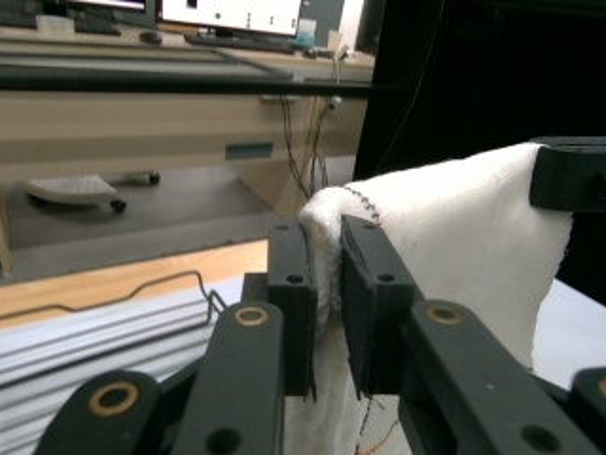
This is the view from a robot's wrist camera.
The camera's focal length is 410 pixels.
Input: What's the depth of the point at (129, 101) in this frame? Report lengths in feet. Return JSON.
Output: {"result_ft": 4}
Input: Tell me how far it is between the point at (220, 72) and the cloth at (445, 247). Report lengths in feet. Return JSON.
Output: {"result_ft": 5}
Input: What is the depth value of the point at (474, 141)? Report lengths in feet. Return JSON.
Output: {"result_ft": 5}
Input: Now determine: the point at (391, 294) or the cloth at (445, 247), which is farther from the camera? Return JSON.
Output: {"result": "cloth at (445, 247)"}
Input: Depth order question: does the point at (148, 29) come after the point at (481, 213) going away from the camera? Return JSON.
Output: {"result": true}
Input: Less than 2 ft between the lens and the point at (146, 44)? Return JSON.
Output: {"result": false}
